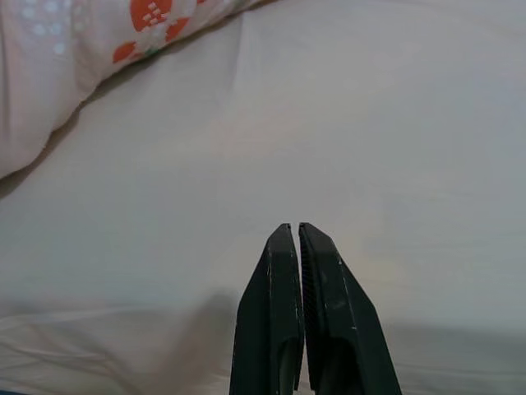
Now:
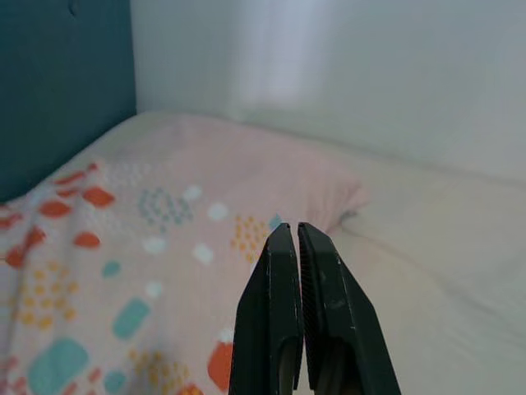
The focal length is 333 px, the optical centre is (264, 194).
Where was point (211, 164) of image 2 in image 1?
out of view
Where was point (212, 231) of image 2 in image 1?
out of view
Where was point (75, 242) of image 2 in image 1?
out of view
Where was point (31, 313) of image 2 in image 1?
out of view
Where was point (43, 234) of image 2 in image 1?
out of view
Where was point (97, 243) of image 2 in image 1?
out of view
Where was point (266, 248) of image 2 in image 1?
on the gripper
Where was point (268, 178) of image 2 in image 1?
out of view
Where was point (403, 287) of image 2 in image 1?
[459, 28]
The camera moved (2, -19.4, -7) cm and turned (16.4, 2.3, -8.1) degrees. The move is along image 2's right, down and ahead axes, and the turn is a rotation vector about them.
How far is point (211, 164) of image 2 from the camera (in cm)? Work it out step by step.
Match in image 1: out of view, so can't triangulate
Estimated depth: about 43.3 cm
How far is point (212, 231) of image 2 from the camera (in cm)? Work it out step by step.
Match in image 1: out of view, so can't triangulate
Estimated depth: about 33.1 cm
